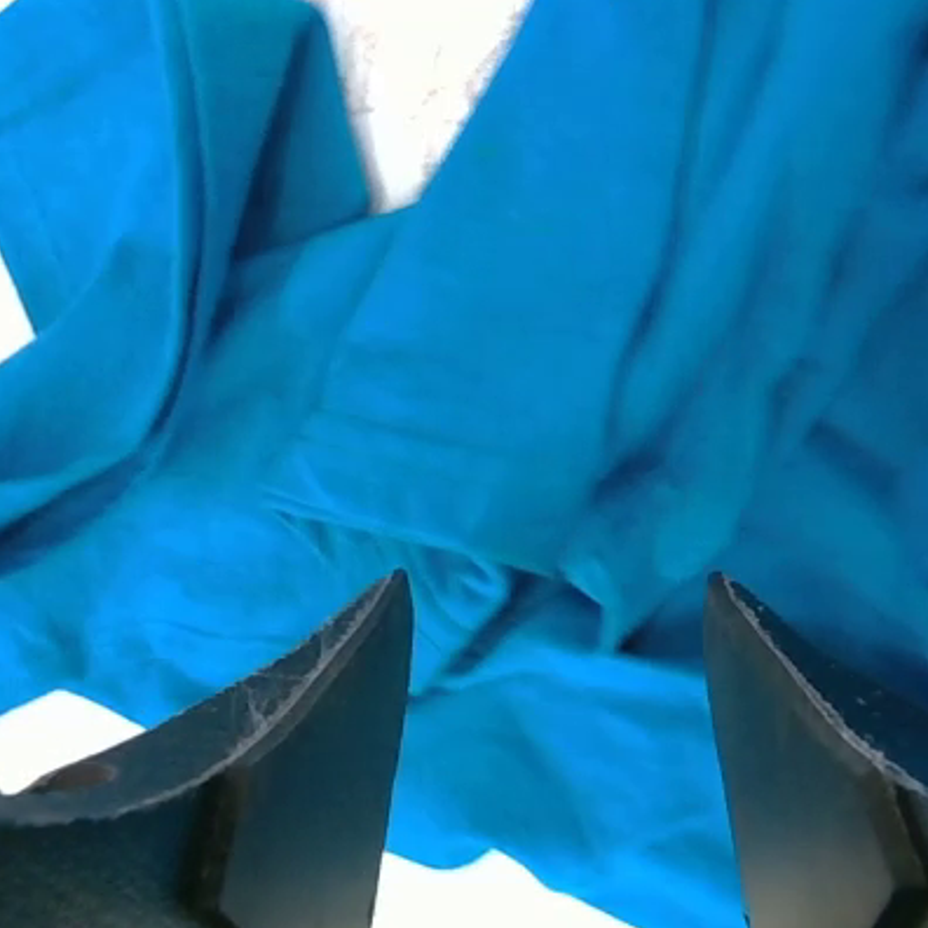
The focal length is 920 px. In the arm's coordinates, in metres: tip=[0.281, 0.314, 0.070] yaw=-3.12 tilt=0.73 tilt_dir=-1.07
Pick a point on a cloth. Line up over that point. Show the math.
Cloth: at (856, 261)
Going straight down, the gripper lands at: (628, 538)
Gap right in the image ≈ 0.039 m
Gap up in the image ≈ 0.054 m
Image right, in the arm's axes = (cos(yaw), sin(yaw)) = (cos(-3.12), sin(-3.12)) = (-1.000, -0.022)
Image up, in the arm's axes = (-sin(yaw), cos(yaw)) = (0.022, -1.000)
Move = gap right × image right + gap up × image up = 0.039 × (-1.000, -0.022) + 0.054 × (0.022, -1.000) = (-0.038, -0.055) m
Target = tip + move = (0.281, 0.314) + (-0.038, -0.055) = (0.243, 0.259) m
Length of the move = √((-0.038)² + (-0.055)²) = 0.067 m
Already lined up (within 0.02 m)? 0.067 ≥ 0.02, so no
